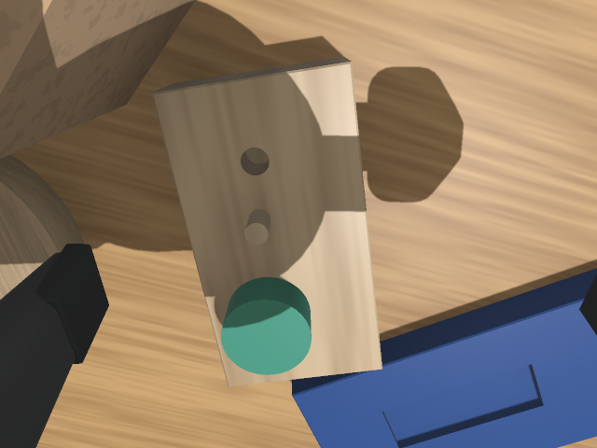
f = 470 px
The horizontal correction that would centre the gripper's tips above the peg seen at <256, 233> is 2.1 centimetres.
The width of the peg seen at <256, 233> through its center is 0.6 centimetres.
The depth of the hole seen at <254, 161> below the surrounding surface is 1.2 centimetres.
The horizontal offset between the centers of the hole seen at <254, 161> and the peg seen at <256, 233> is 1.7 centimetres.
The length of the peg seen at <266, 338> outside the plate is 1.2 centimetres.
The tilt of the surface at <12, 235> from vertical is 90°.
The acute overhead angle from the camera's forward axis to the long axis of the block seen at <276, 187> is 9°.
